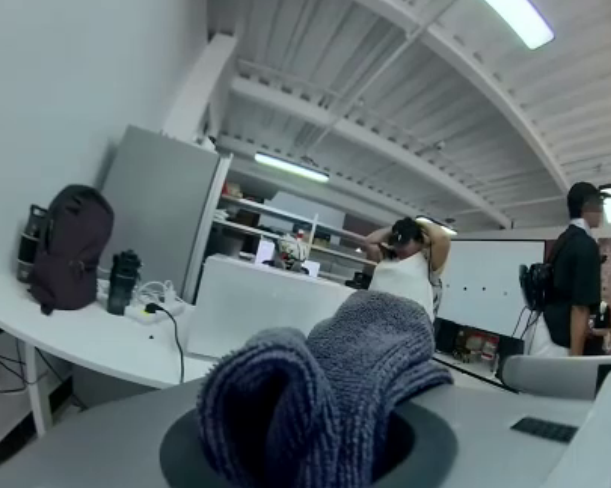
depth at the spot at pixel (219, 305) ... 52.4 cm
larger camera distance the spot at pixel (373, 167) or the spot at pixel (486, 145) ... The spot at pixel (373, 167)
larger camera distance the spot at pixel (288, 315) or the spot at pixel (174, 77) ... The spot at pixel (174, 77)
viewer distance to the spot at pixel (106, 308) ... 57.1 cm
